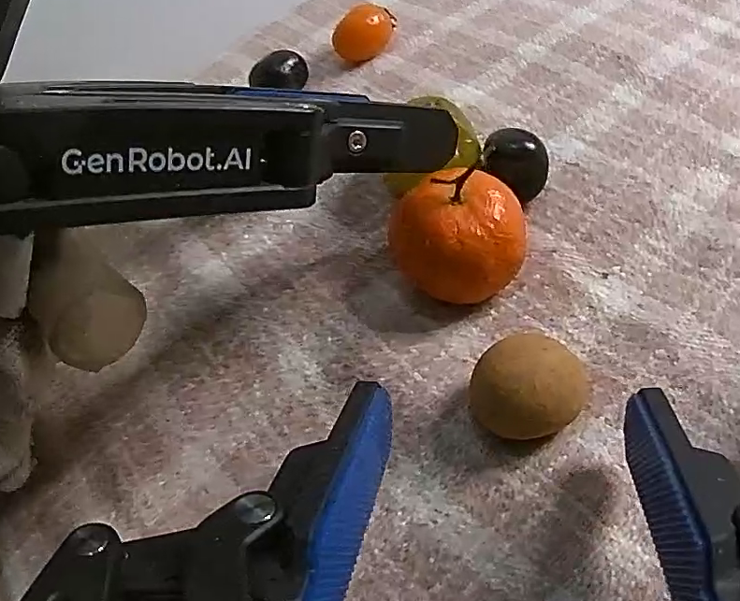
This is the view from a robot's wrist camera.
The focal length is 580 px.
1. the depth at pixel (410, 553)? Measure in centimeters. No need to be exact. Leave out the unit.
12
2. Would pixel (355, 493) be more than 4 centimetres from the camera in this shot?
yes
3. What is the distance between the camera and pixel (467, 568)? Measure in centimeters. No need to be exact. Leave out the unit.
12
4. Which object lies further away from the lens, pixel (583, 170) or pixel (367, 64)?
pixel (367, 64)
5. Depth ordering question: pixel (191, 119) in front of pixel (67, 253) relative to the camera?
yes
